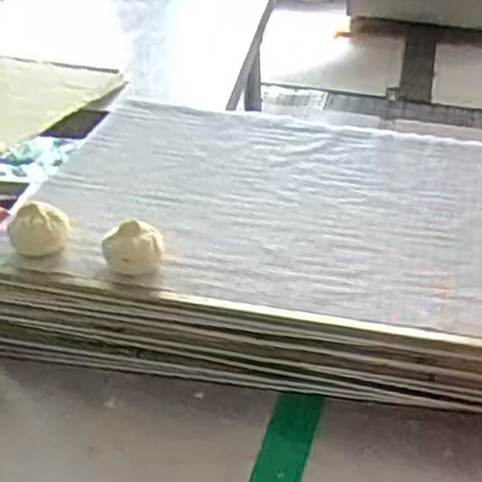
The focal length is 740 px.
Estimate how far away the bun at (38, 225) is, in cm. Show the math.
Edge pixels: (6, 229), (70, 229)
True size ~ 6.1 cm
Apparent size = 70 - 6 = 64 px
Depth = focal length * true size / apparent size = 740 * 6.1 / 64 = 70.5 cm
